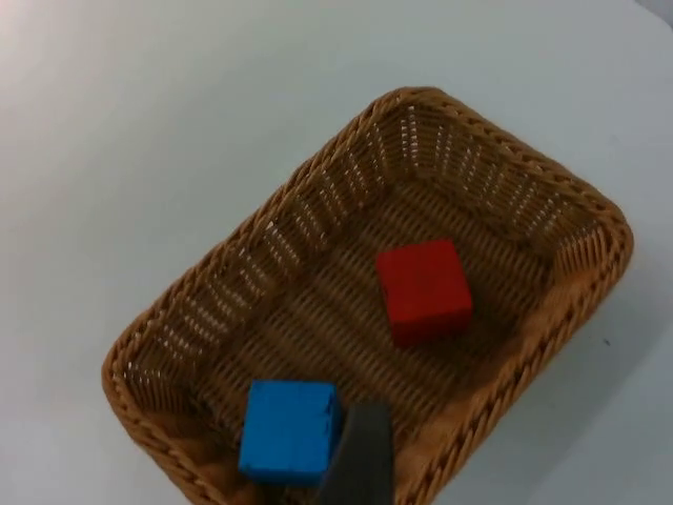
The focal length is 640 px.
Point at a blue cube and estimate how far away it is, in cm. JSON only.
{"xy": [292, 418], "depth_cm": 35.4}
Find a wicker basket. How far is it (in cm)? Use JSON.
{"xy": [281, 302], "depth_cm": 44.0}
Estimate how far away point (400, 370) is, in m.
0.41
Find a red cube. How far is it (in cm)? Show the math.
Pixel: (426, 289)
Edge pixels: (415, 244), (436, 337)
Size in the image = √((436 - 415)² + (337 - 244)²) = 95 px
Real size ≈ 6.1 cm
Distance = focal length × real size / size in the image = 640 × 6.1 / 95 = 41.1 cm
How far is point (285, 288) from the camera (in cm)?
44.1
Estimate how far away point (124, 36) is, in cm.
57.4
